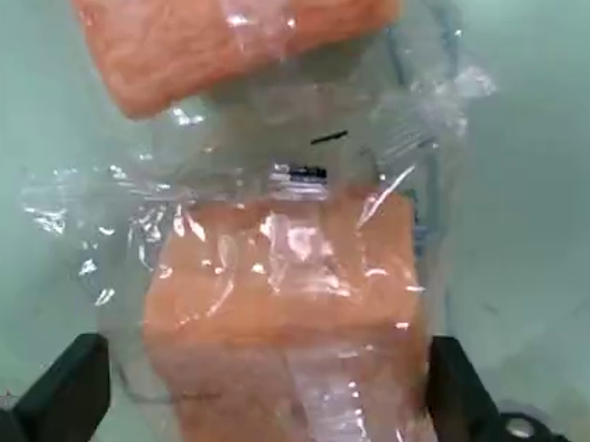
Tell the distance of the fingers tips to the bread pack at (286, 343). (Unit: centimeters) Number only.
3.5
